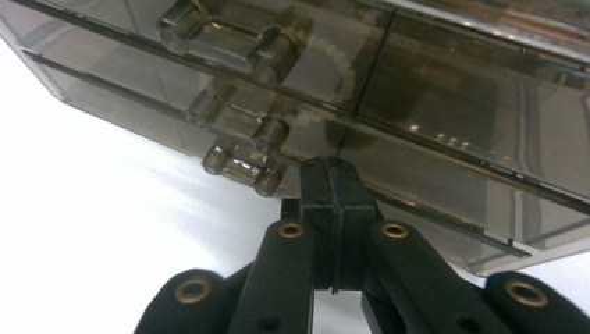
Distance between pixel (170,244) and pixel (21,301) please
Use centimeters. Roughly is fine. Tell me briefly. ~6 cm
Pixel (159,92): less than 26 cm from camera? yes
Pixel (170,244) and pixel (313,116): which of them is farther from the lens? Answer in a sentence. The farther one is pixel (170,244).
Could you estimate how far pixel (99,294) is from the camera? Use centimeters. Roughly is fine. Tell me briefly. About 12 cm.
